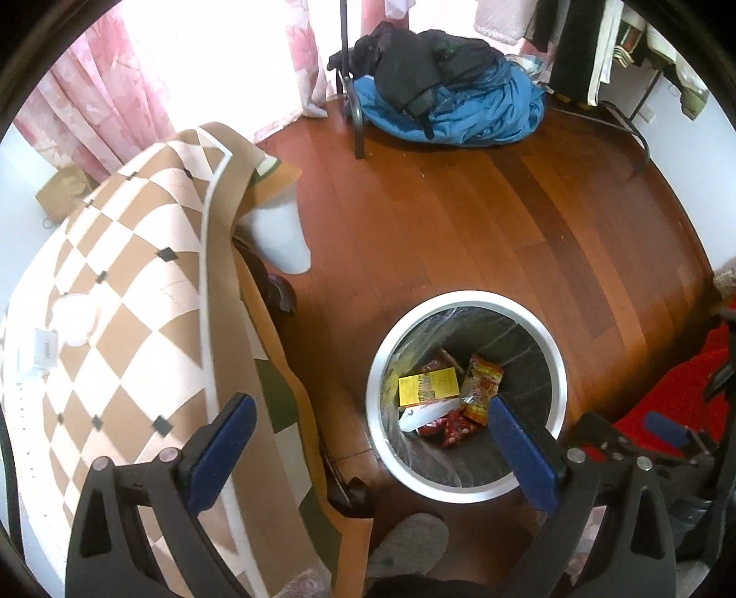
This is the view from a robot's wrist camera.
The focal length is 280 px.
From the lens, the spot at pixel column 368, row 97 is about 23.0 inches away.
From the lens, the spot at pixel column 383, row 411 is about 12.2 inches away.
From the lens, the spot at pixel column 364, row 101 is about 23.4 inches away.
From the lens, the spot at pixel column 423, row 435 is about 18.2 inches away.
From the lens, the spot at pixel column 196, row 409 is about 5.3 inches away.
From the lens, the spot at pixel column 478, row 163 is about 28.0 inches away.
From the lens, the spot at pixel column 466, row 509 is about 18.5 inches away.
